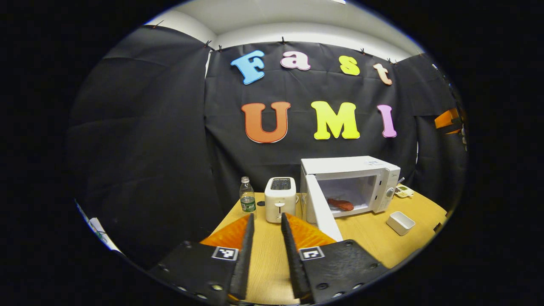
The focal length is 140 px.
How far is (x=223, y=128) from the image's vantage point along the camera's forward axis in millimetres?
810

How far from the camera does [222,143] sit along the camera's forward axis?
812 mm

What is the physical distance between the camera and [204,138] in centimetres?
77.5

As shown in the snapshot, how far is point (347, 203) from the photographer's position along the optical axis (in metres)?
0.478

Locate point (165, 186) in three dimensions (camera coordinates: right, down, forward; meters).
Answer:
(-0.560, 0.194, 0.552)

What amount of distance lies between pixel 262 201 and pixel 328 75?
105.6 centimetres

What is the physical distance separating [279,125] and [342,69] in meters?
0.755

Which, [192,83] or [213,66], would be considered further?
[213,66]

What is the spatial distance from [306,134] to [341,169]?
1.481ft

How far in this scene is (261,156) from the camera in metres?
0.847

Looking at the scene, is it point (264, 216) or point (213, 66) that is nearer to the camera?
point (264, 216)

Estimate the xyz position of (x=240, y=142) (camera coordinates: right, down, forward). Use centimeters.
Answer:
(-18.2, -8.7, 83.1)

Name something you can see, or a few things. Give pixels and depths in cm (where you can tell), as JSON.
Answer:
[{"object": "white microwave", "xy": [350, 184], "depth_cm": 61.3}, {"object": "water bottle", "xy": [247, 199]}, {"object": "white toaster", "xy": [279, 199], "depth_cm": 45.7}, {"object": "wooden table", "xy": [272, 259]}, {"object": "plain white ceiling", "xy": [272, 21]}, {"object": "reddish food", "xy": [340, 205], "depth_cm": 48.2}]

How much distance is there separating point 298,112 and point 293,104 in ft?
0.236

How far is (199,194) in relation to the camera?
72.9 cm

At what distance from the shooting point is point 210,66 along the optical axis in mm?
767

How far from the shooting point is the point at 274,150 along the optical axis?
2.774 ft
